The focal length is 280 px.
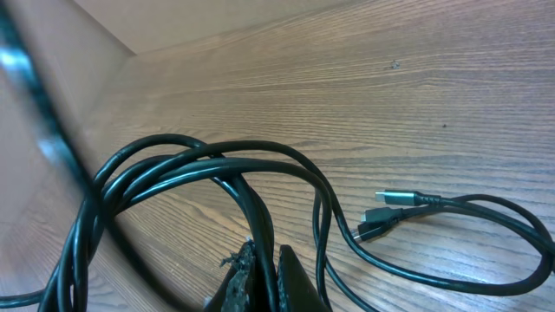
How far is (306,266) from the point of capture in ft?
0.92

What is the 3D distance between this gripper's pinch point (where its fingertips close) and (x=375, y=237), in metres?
0.19

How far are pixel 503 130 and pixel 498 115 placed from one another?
0.02m

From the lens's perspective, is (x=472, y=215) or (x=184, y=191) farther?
(x=184, y=191)

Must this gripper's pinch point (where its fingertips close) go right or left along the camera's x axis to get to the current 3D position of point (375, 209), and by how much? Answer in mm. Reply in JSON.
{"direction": "right", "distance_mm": 95}

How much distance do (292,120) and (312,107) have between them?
3.2 centimetres

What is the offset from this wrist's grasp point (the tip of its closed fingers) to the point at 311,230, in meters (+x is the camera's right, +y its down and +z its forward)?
(0.038, 0.045, 0.202)

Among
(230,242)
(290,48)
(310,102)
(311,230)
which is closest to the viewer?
(311,230)

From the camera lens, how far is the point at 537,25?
272 mm

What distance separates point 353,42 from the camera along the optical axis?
0.40 meters

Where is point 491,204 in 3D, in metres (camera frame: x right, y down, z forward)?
(0.173, 0.040, 0.224)

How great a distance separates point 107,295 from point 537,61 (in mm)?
604

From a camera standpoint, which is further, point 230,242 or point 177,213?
point 177,213

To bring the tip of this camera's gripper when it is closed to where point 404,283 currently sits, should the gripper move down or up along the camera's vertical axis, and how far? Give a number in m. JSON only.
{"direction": "down", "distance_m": 0.071}

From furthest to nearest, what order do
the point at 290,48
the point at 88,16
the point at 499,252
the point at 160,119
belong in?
the point at 88,16 > the point at 160,119 > the point at 290,48 > the point at 499,252

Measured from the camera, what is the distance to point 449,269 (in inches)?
8.61

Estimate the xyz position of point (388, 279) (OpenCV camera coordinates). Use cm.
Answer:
(9.6, 10.6, 23.7)

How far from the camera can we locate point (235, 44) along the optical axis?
58.4 centimetres

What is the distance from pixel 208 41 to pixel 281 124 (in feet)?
1.26

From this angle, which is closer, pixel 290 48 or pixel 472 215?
pixel 472 215

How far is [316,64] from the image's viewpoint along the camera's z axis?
418 mm

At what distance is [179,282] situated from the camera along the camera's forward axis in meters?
0.36

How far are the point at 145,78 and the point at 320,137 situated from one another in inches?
24.54

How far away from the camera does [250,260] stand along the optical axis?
77 millimetres

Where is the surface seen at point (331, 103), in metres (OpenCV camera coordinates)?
(0.072, -0.067, 0.365)

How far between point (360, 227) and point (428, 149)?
0.332ft

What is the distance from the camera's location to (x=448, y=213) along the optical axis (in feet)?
0.78
